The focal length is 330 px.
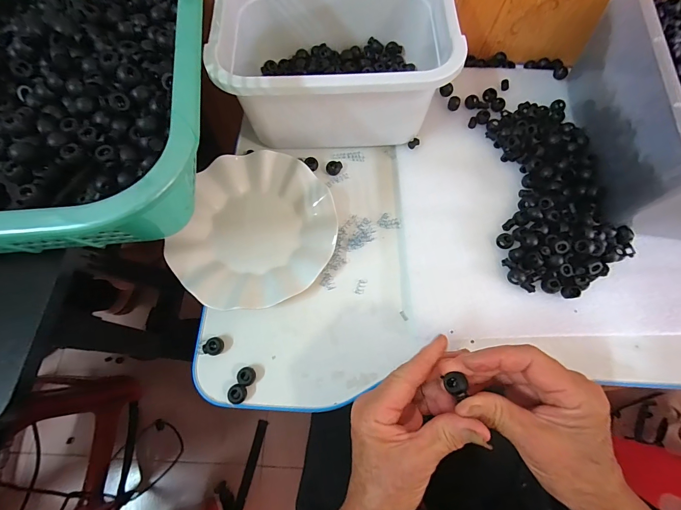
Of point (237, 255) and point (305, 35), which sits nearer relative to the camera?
point (237, 255)

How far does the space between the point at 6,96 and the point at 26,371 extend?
22.8 centimetres

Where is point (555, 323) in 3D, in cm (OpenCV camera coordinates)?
(23.0, 7.4, 35.2)

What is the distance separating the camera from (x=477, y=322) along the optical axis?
348mm

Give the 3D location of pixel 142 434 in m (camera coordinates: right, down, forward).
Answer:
(-0.530, 0.481, 0.882)

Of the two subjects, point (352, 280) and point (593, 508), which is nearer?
point (593, 508)

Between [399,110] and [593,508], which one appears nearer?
[593,508]

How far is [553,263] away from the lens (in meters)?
0.351

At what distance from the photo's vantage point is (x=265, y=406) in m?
0.323

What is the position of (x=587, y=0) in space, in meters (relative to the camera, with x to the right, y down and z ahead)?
(0.306, -0.315, 0.407)

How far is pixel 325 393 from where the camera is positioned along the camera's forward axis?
1.074 ft

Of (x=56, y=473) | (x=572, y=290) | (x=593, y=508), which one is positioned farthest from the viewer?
(x=56, y=473)

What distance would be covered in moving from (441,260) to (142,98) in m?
0.322

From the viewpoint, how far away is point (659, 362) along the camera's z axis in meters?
0.350

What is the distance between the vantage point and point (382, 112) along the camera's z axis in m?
0.359

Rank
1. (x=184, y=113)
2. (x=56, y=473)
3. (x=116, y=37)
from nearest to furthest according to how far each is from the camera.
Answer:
(x=184, y=113) < (x=116, y=37) < (x=56, y=473)

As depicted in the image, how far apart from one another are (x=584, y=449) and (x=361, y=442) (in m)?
0.148

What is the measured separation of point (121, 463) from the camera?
825mm

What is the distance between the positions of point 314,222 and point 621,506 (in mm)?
337

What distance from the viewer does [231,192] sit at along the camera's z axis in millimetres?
395

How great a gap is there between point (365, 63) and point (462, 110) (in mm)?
143

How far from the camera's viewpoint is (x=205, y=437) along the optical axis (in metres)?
0.930

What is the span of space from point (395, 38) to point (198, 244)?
0.369 meters
